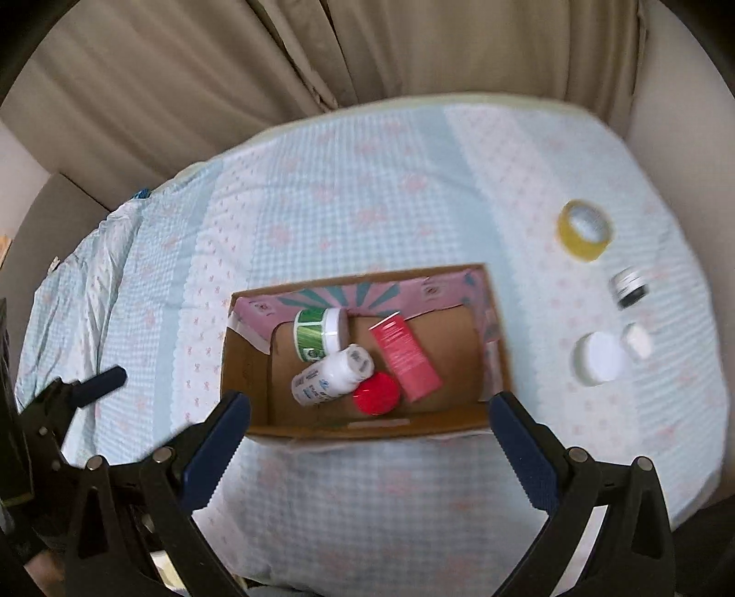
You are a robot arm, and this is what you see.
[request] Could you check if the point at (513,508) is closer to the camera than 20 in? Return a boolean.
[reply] true
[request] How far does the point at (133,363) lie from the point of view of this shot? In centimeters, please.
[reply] I'd estimate 44.0 cm.
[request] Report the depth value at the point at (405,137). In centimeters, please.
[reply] It's 47.7 cm away.
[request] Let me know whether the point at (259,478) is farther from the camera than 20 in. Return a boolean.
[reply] false
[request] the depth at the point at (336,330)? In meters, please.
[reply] 0.317 m.
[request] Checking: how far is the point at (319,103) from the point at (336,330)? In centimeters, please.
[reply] Around 66.3 cm.
